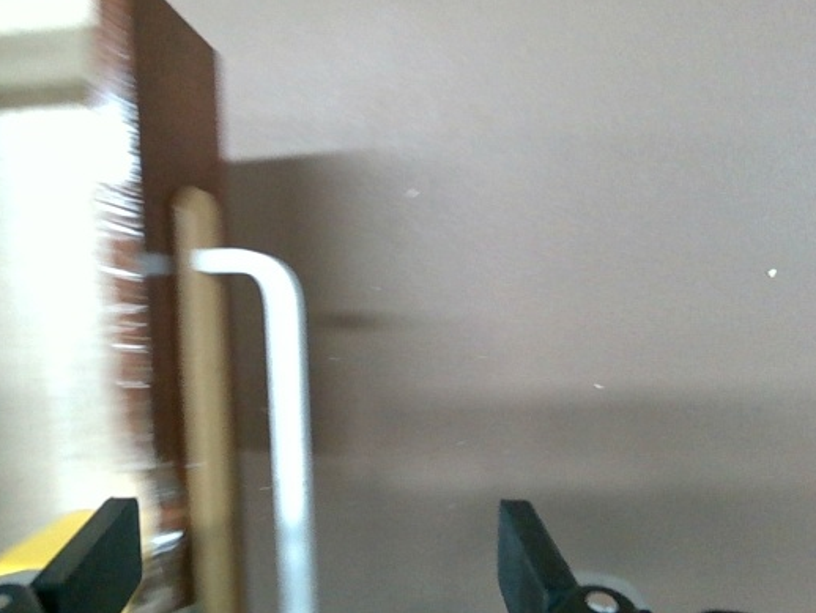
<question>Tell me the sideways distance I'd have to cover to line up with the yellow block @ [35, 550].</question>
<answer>left: 89mm</answer>
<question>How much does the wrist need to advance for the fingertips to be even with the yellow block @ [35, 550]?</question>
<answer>22mm</answer>
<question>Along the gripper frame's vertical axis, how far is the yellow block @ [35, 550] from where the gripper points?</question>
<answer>down: 20mm</answer>
